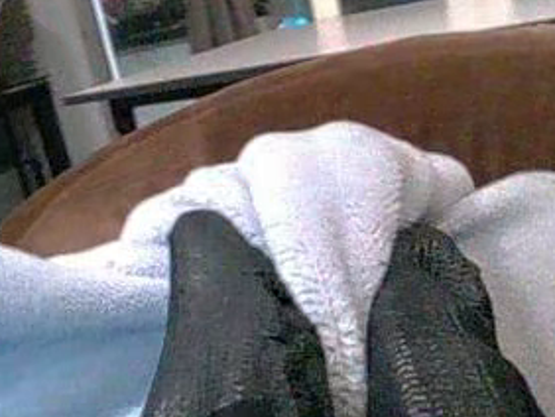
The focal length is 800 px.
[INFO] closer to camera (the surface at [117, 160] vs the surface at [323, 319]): the surface at [323, 319]
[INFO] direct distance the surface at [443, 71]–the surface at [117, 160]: 362 millimeters
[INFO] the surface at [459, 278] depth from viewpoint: 80 millimeters
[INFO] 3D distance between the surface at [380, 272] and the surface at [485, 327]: 12 millimeters
